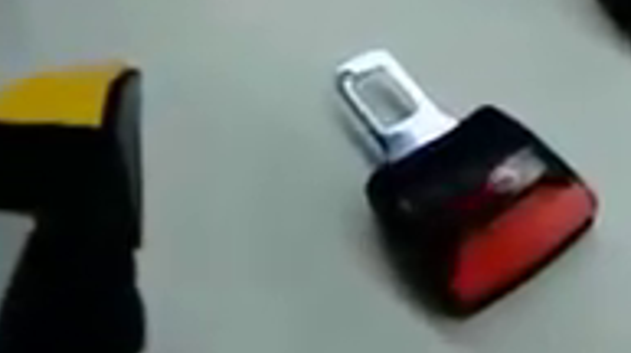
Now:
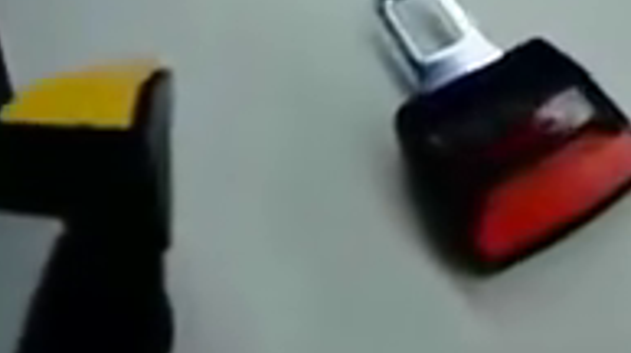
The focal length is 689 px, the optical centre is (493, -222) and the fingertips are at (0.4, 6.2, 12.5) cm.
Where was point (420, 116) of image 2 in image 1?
[388, 183]
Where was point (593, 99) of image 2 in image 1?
[543, 157]
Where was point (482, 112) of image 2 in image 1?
[444, 176]
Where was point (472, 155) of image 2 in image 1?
[438, 215]
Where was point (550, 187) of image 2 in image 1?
[511, 238]
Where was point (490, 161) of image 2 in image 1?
[455, 219]
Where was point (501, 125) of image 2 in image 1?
[462, 186]
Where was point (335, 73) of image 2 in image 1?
[301, 149]
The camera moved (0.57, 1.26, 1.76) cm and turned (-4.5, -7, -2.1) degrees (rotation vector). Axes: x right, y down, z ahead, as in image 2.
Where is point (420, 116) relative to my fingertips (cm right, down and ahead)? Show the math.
Same point in image 1: (388, 183)
Lens distortion: too large to triangulate
Estimated depth ≈ 14.5 cm
Right of the camera ≈ -1.7 cm
Down from the camera ≈ 7.8 cm
From the fingertips = (right, down, depth) - fingertips = (-1.7, 7.8, 14.5) - (0.4, 6.2, 12.5) = (-2.1, 1.6, 2.0) cm
Between the fingers? no
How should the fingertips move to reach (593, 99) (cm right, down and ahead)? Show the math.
Same point in image 1: (543, 157)
Lens distortion: too large to triangulate
Estimated depth ≈ 14.5 cm
Right of the camera ≈ 2.3 cm
Down from the camera ≈ 7.4 cm
From the fingertips = (right, down, depth) - fingertips = (2.3, 7.4, 14.5) - (0.4, 6.2, 12.5) = (1.9, 1.2, 2.0) cm
Between the fingers? no
